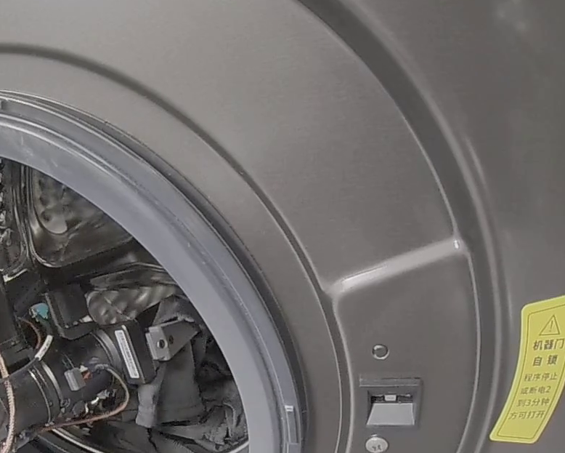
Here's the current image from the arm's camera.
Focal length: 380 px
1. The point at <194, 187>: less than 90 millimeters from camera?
no
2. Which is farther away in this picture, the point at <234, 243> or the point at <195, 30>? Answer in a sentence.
Of the point at <234, 243> and the point at <195, 30>, the camera is farther from the point at <234, 243>.
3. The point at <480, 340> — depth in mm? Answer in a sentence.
The distance between the lens and the point at <480, 340> is 114 millimeters.
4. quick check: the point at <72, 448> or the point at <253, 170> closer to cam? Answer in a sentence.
Depth-wise, of the point at <72, 448> and the point at <253, 170>, the nearer is the point at <253, 170>.
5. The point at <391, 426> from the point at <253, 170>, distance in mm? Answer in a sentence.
The point at <253, 170> lies at a distance from the point at <391, 426> of about 102 millimeters.
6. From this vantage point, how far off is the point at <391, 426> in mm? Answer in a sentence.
Judging by eye, the point at <391, 426> is 131 millimeters from the camera.
